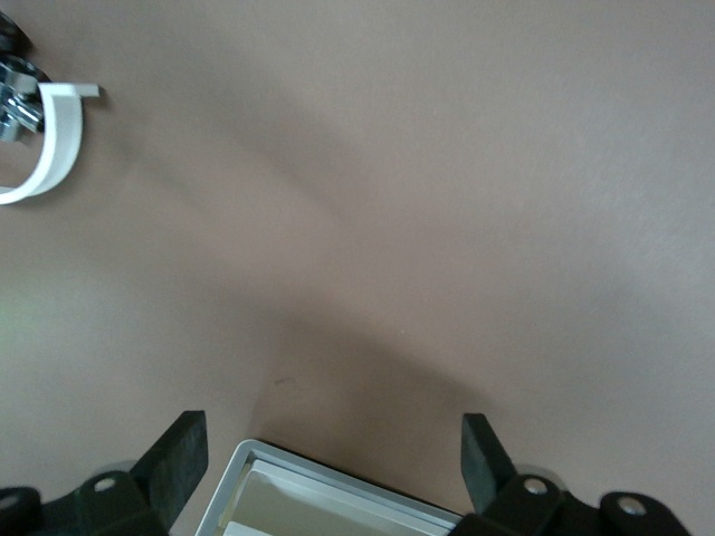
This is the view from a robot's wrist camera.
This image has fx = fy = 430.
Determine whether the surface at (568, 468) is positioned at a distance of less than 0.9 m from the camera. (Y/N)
Y
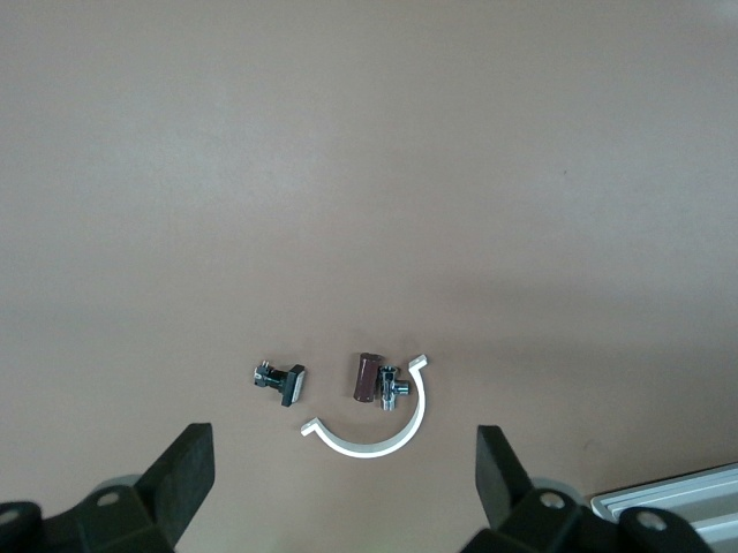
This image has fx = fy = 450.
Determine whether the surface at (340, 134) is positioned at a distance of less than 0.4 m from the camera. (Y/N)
N
